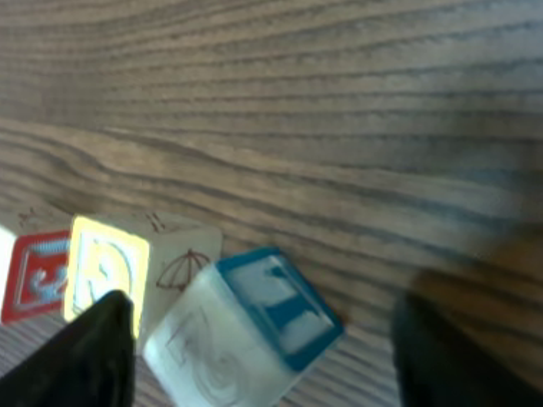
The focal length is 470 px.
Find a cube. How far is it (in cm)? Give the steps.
Pixel: (13, 241)
Endpoints: (4, 323), (15, 207)
Size in pixels = √((15 − 4)² + (323 − 207)²) = 117 px
Real size ≈ 3.8 cm
Distance from the camera = focal length × real size / size in pixels = 470 × 3.8 / 117 = 15.3 cm
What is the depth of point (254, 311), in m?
0.102
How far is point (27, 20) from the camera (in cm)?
19.5
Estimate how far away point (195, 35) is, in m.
0.148
